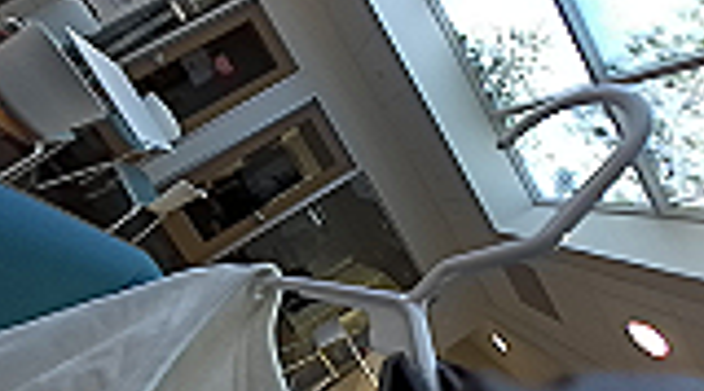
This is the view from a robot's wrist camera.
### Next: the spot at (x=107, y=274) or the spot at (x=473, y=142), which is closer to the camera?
spot at (x=107, y=274)

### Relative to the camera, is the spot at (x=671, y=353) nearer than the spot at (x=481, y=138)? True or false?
true

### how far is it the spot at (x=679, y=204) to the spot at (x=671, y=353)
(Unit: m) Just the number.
0.97

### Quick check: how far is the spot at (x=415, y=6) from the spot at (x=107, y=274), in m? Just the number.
3.88

